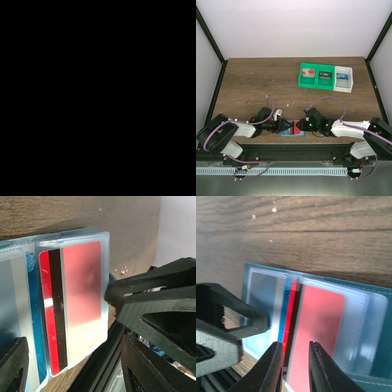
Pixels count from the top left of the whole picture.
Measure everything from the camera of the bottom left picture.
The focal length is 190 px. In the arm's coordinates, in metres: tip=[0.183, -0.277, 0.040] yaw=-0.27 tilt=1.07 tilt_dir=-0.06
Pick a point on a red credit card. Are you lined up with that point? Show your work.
Red credit card: at (81, 284)
Where the gripper would land if lowered straight down: (37, 335)
Error right in the picture ≈ 0.037 m
Error up in the picture ≈ 0.023 m
Picture right, in the arm's axes = (cos(yaw), sin(yaw)) = (cos(-0.27), sin(-0.27)) = (0.964, -0.267)
Picture up, in the arm's axes = (-sin(yaw), cos(yaw)) = (0.267, 0.964)
Move = error right * picture right + error up * picture up = 0.037 * (0.964, -0.267) + 0.023 * (0.267, 0.964) = (0.042, 0.012) m
Goal = tip + move = (0.183, -0.277) + (0.042, 0.012) = (0.225, -0.265) m
Length of the move = sqrt(0.042^2 + 0.012^2) = 0.044 m
Lined up (within 0.02 m)? 0.044 >= 0.02, so no
